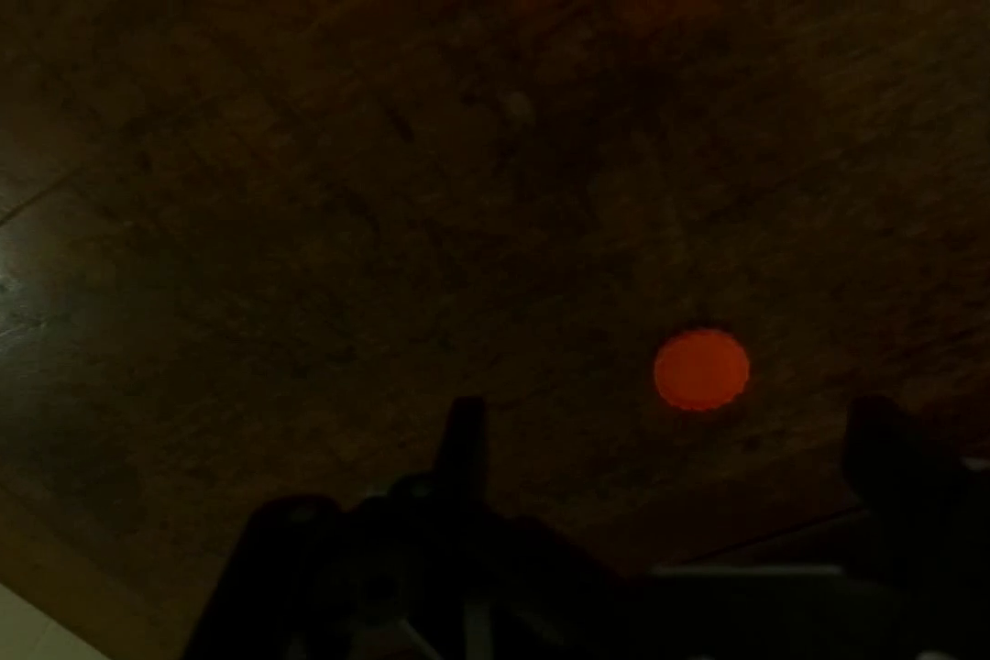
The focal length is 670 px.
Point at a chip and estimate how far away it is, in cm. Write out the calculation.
Position in the image: (701, 368)
Endpoints: (653, 369), (750, 369)
Size in pixels = 750 - 653 = 97 px
Physical size ≈ 3.2 cm
Depth = focal length · physical size / size in pixels = 670 · 3.2 / 97 = 22.1 cm
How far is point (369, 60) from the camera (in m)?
0.180
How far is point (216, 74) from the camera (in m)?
0.185
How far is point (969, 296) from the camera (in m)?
0.211
